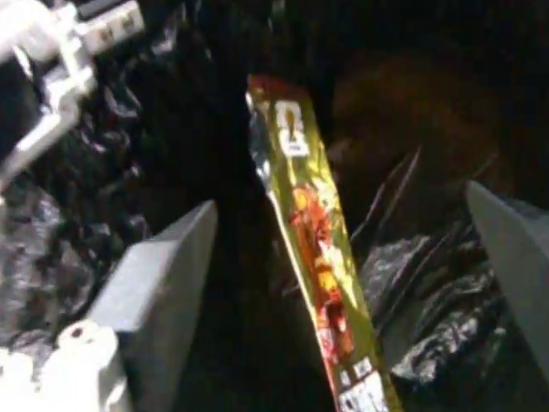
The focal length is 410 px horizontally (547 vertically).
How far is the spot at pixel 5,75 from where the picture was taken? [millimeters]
Roughly 180 millimeters
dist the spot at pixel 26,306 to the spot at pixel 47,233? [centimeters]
Roughly 3.0 centimeters
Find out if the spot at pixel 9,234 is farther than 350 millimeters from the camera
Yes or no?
No
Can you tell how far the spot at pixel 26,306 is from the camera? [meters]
Roughly 0.228 meters
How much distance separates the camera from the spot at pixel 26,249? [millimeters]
Roughly 227 millimeters
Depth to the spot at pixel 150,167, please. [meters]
Roughly 0.271 meters
